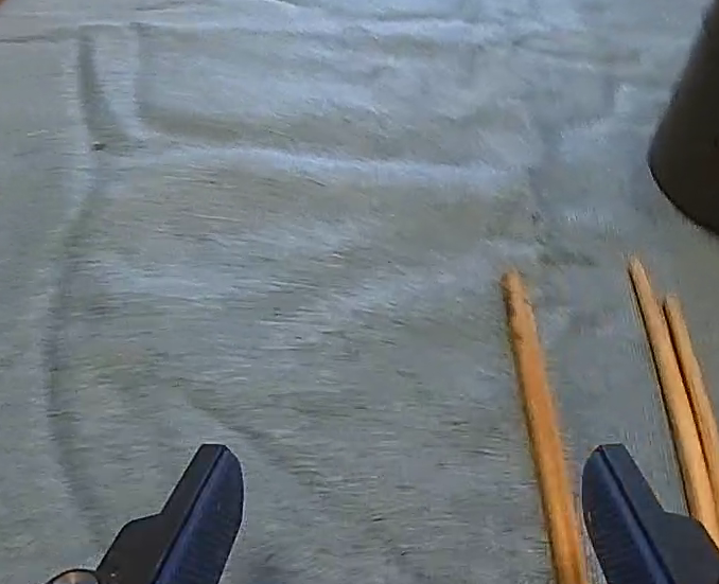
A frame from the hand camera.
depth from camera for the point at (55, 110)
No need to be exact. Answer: 26 centimeters
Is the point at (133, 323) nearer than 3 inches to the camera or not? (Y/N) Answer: N
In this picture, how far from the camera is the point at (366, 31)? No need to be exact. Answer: 32 centimeters
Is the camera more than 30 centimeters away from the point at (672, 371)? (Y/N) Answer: N
